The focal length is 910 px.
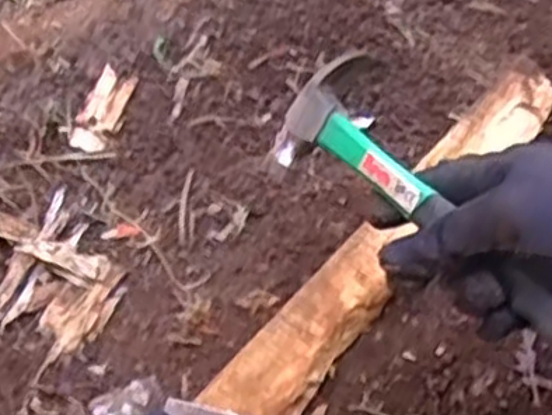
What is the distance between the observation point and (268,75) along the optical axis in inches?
31.25

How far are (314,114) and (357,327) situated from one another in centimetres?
15.2

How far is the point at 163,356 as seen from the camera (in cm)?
63.5

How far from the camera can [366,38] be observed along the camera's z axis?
0.779 metres

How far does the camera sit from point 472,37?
0.752 m

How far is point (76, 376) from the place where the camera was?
0.640 meters

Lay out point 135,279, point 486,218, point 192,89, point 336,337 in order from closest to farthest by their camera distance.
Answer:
point 486,218 → point 336,337 → point 135,279 → point 192,89

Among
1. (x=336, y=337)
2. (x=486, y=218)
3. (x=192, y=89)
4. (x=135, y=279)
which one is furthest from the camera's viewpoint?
(x=192, y=89)

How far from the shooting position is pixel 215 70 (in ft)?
2.612

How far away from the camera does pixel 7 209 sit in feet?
2.358

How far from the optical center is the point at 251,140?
76.2 centimetres

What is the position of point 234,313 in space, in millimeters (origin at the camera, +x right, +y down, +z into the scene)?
(-29, 74, 637)

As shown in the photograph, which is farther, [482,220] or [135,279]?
[135,279]

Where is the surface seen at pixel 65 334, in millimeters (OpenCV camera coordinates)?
(-151, 91, 656)

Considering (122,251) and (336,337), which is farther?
(122,251)

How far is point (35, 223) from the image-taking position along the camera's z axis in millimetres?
714

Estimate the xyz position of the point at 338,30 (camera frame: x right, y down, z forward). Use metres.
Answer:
(0.054, -0.152, 0.792)

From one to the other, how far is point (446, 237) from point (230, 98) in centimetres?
39.4

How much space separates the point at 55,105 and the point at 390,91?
0.930ft

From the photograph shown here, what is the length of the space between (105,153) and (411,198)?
35.6cm

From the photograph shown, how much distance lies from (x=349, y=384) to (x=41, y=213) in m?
0.284

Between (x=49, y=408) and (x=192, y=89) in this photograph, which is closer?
(x=49, y=408)

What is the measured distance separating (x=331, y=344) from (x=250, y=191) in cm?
15.7
